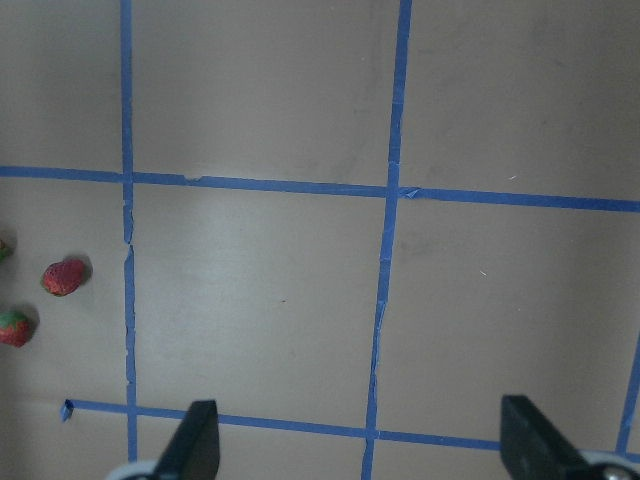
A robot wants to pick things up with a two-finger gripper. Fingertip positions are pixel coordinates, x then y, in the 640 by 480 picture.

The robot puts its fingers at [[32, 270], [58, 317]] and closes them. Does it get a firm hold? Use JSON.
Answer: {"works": false, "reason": "misses"}

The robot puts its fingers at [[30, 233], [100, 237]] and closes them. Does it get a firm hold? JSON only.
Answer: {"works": false, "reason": "misses"}

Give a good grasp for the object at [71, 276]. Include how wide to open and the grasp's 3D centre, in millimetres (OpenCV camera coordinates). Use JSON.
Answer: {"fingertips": [[55, 251], [79, 300]], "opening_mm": 52, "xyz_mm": [-244, 33, 445]}

